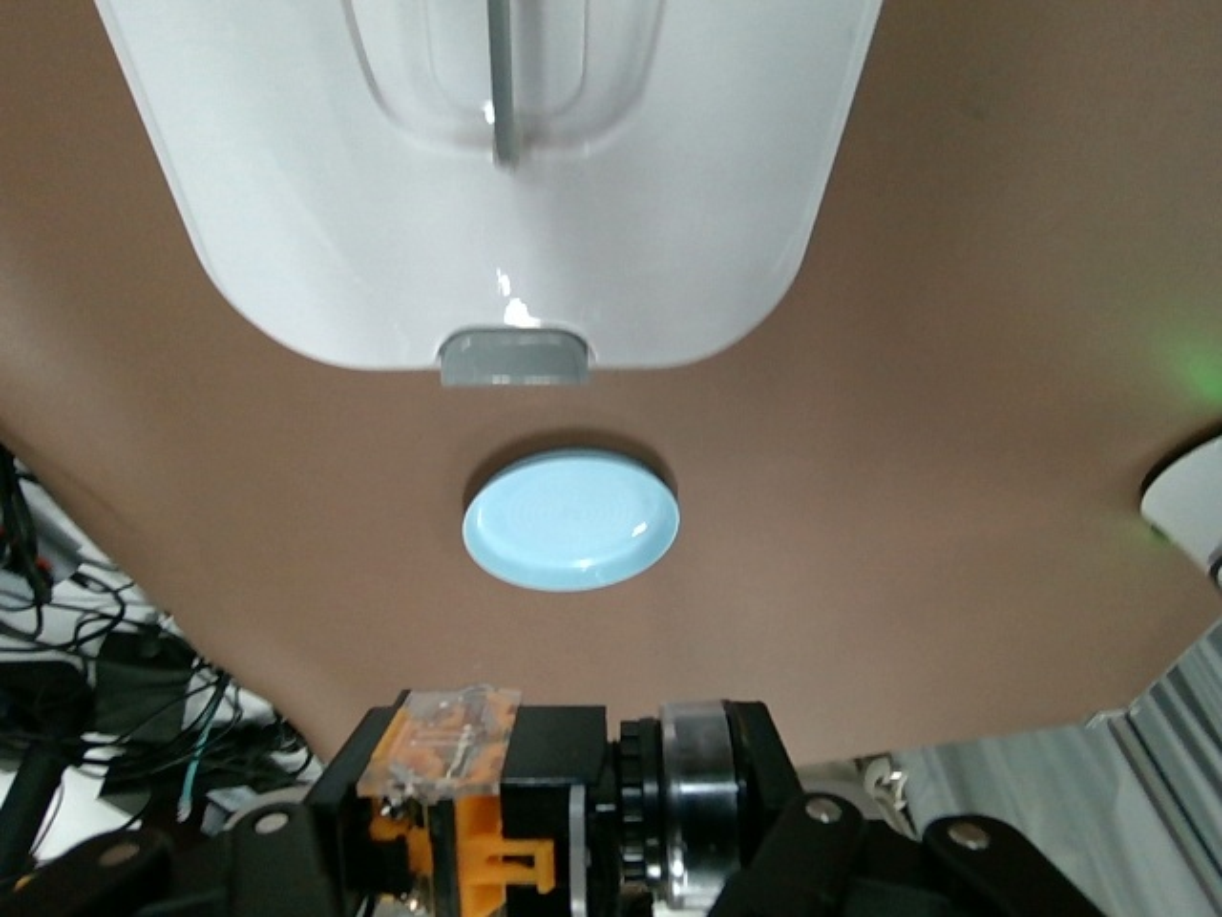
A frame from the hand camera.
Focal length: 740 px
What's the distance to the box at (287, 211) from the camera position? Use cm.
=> Approximately 26.3 centimetres.
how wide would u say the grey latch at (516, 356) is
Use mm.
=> Approximately 25 millimetres.
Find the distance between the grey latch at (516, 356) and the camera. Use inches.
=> Approximately 12.4 inches.
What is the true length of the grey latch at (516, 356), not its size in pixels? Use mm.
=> Approximately 64 millimetres.
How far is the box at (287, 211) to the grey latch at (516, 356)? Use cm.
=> Approximately 10.2 centimetres.
